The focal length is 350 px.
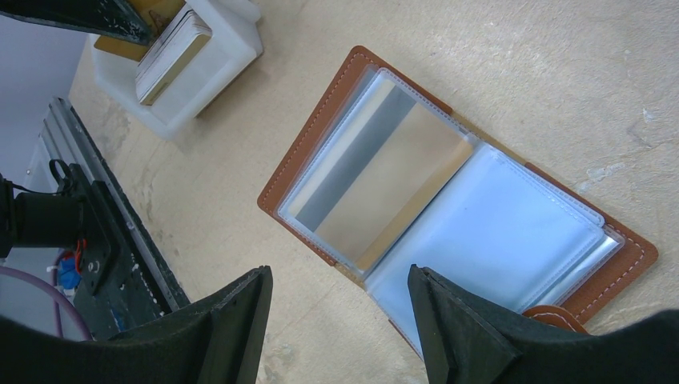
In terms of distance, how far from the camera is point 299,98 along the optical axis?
24.8 centimetres

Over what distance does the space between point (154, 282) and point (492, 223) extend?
32.0cm

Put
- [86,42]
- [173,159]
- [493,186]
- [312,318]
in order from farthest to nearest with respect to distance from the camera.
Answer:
[86,42] > [173,159] > [312,318] > [493,186]

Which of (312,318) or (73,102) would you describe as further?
(73,102)

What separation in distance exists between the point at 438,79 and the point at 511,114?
4.4cm

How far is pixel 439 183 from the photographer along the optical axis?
0.17 m

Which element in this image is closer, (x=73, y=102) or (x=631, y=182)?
(x=631, y=182)

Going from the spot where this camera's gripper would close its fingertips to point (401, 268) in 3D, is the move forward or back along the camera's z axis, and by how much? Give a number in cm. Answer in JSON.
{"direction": "forward", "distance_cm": 2.7}

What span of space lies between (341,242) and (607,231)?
0.12 metres

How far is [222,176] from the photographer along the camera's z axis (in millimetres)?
291

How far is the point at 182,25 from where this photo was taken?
0.800 ft

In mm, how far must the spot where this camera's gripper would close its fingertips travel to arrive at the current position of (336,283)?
69

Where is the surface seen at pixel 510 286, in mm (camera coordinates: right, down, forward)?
(69, 38, 146)

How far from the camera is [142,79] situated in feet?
0.89

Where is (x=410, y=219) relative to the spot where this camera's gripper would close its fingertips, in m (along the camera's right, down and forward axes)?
(0.034, -0.015, 0.026)

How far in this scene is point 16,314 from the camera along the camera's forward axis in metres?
0.57

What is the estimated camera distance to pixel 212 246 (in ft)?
0.95

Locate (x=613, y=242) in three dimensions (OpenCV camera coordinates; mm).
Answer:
(99, 17, 127)

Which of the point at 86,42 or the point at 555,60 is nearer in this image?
the point at 555,60

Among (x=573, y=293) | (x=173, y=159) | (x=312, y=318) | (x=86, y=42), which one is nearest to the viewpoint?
(x=573, y=293)

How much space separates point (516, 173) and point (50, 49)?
27.67 inches

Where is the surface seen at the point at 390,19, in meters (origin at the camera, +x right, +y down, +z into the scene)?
(0.027, -0.108, 0.210)

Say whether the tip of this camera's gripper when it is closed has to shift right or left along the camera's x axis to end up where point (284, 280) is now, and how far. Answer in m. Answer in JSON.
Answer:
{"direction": "left", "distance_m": 0.040}

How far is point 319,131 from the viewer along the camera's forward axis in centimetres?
17.8

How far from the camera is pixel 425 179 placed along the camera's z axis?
0.17 meters

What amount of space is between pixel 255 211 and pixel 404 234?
0.13m
